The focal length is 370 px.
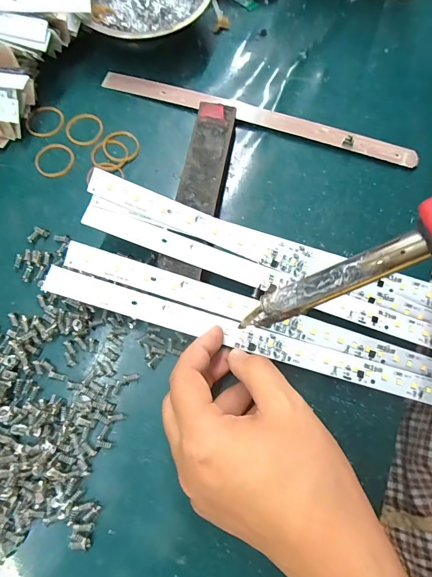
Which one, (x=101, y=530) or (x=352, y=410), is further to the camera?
(x=352, y=410)

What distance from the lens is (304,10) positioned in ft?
1.229

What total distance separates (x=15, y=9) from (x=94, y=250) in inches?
8.89

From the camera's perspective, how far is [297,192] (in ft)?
0.994

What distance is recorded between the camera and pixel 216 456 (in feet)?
0.558

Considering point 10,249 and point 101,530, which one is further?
point 10,249

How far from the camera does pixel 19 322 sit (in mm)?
259

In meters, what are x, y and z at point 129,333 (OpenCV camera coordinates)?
(-0.062, 0.032, 0.264)

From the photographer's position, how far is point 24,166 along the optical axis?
309 mm

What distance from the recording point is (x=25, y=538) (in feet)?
0.719

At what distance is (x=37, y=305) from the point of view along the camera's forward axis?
0.868ft

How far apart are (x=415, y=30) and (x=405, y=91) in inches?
3.52

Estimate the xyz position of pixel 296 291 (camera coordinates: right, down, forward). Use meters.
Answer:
(0.042, 0.001, 0.193)

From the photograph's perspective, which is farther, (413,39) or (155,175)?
(413,39)

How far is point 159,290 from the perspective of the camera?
0.821 feet

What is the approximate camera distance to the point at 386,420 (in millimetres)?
249

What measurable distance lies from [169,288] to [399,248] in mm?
143

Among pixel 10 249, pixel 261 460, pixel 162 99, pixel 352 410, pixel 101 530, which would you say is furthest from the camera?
pixel 162 99

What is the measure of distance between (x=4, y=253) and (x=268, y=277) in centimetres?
20.1

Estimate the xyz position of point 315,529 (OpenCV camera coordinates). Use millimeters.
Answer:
(43, 103, 157)

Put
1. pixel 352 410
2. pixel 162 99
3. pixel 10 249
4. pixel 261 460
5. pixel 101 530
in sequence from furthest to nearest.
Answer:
pixel 162 99 > pixel 10 249 > pixel 352 410 > pixel 101 530 > pixel 261 460

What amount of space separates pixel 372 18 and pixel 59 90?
31.8cm

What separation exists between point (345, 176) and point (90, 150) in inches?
8.59
